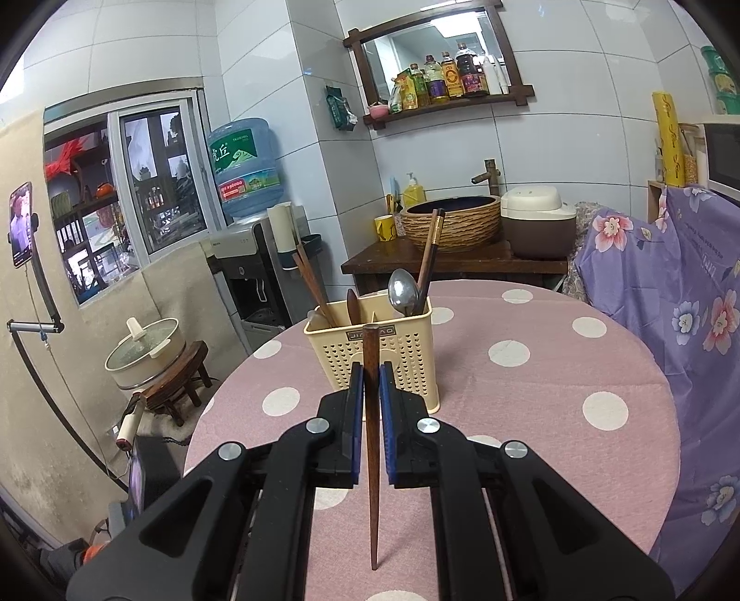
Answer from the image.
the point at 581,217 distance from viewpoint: 742 mm
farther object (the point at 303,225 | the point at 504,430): The point at 303,225
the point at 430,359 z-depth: 314 mm
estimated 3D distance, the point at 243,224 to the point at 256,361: 609 mm
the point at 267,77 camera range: 871 mm
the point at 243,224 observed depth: 958 mm
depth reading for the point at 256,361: 566 mm
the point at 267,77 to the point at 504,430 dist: 1371 mm
